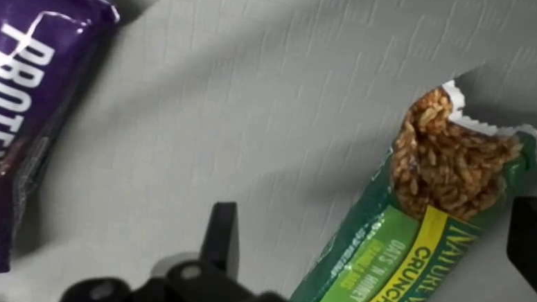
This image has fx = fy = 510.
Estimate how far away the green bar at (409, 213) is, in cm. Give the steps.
True size ≈ 4.1 cm
Endpoints: (366, 186), (467, 250)
Apparent size = √((467 - 366)² + (250 - 186)²) = 120 px
Depth = focal length · true size / apparent size = 510 · 4.1 / 120 = 17.4 cm
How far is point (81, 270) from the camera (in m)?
0.236
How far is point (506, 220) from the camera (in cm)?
19.6
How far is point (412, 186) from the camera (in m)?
0.166
